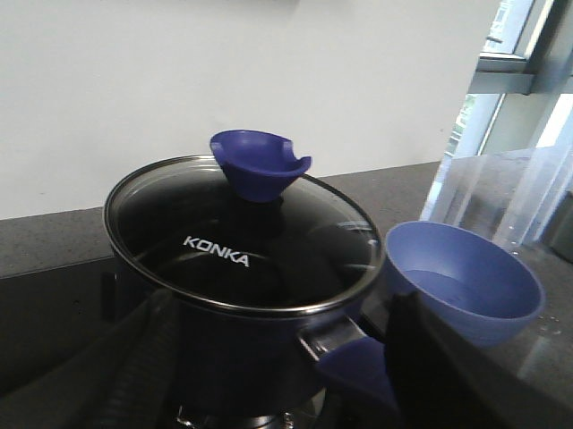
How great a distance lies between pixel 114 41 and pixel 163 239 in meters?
0.280

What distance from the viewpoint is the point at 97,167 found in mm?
489

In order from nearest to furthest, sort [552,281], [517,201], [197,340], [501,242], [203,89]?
[197,340] → [203,89] → [552,281] → [501,242] → [517,201]

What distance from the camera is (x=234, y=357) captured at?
223 mm

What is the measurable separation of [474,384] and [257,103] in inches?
20.32

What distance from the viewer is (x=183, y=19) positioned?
0.461m

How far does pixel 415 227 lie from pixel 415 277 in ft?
0.182

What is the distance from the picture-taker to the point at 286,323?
213 millimetres

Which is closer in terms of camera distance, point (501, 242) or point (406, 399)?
point (406, 399)

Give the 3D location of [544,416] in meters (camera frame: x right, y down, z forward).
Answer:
(0.037, 0.032, 0.064)

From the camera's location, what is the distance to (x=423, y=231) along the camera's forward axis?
1.593 feet

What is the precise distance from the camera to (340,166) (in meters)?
0.718

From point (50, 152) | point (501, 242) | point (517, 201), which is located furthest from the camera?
point (517, 201)

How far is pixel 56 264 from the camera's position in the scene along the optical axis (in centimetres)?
42.2

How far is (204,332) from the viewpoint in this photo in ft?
0.701

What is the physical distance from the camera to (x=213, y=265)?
0.742 feet

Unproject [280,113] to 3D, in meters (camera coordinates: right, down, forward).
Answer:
(-0.009, -0.112, 0.591)

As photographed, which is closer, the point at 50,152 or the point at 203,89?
the point at 50,152

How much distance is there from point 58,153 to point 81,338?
0.202 meters

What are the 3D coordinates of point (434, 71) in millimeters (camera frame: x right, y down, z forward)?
(241, -204, 724)

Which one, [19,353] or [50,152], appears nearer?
[19,353]

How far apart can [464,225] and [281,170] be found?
18.51 inches

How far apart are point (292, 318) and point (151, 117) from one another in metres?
0.352
